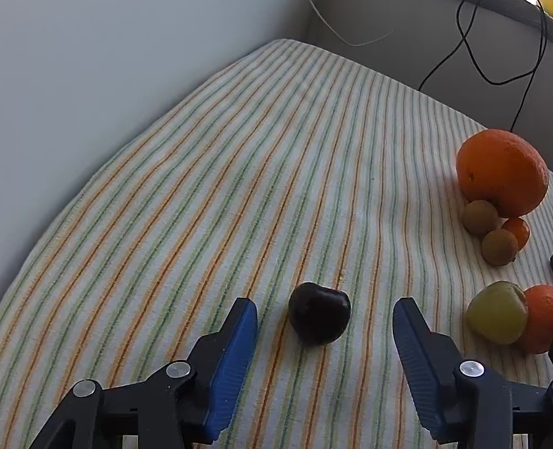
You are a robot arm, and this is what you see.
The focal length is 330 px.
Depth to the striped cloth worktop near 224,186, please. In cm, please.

17.5 centimetres

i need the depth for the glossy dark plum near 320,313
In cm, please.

12.0 centimetres

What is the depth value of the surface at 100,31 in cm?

12.1 centimetres

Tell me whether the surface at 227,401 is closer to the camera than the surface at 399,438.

Yep

